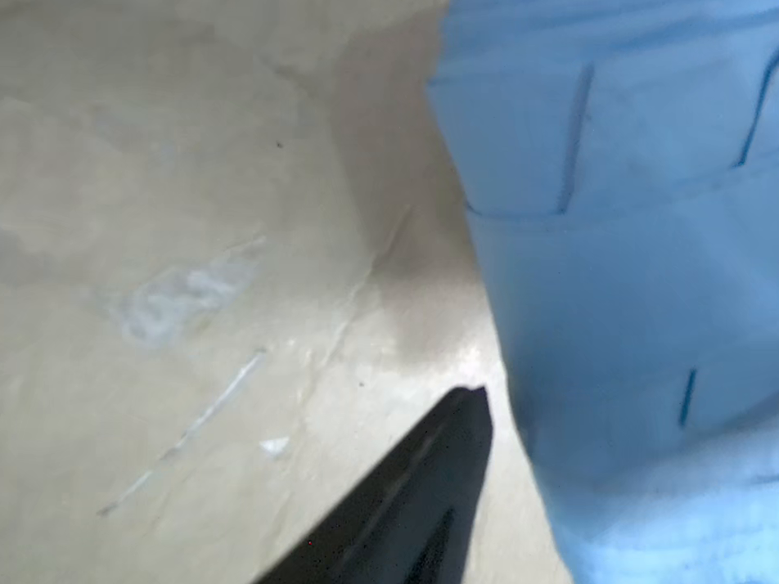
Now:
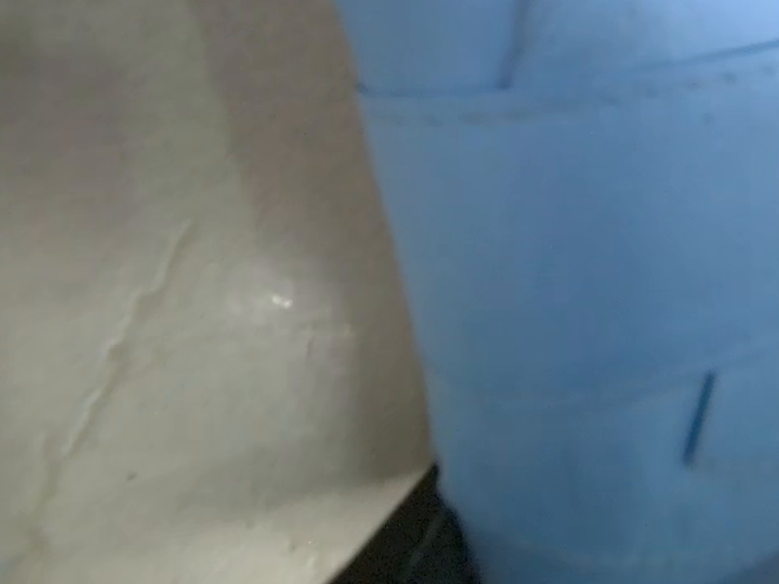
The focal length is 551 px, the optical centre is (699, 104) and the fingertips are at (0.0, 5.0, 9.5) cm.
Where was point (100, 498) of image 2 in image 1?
[341, 399]
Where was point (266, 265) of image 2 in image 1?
[451, 243]
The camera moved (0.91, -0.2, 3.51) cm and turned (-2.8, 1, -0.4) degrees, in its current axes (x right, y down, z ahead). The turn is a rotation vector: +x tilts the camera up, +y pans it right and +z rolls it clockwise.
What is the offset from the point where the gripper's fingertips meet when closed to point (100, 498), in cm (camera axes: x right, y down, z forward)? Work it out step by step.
In image 1: (341, 399)
Lens distortion: small
Without the rotation = (341, 399) rotated by (2.8, -1, 0.4) degrees = (334, 366)
Disparity in x = 334 − 100 = 234 px
Pixels from centre = 334 − 699 = -365 px
Depth = (focal length × move right − pixels from centre × move ahead) / disparity = (551 × 0.91 − (-365) × 3.51) / 234 = (501.41 − (-1281.15)) / 234 = 1782.56 / 234 = 7.6 cm
Right of the camera ≈ -8.3 cm
Down from the camera ≈ 5.2 cm
Offset = (right, down, depth) − fingertips = (-8.3, 5.2, 7.6) − (0.0, 5.0, 9.5) = (-8.3, 0.2, -1.9) cm
Is that point where the fingertips would close? no
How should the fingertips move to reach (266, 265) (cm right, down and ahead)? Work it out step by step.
In image 1: (451, 243)
Lens distortion: small
Without the rotation = (451, 243) rotated by (2.8, -1, 0.4) degrees = (441, 214)
Disparity in x = 441 − 266 = 175 px
Pixels from centre = 441 − 699 = -258 px
Depth = (focal length × move right − pixels from centre × move ahead) / disparity = (551 × 0.91 − (-258) × 3.51) / 175 = (501.41 − (-905.58)) / 175 = 1406.99 / 175 = 8.0 cm
Right of the camera ≈ -6.3 cm
Down from the camera ≈ 2.2 cm
Offset = (right, down, depth) − fingertips = (-6.3, 2.2, 8.0) − (0.0, 5.0, 9.5) = (-6.3, -2.8, -1.5) cm
Is that point where the fingertips would close? no
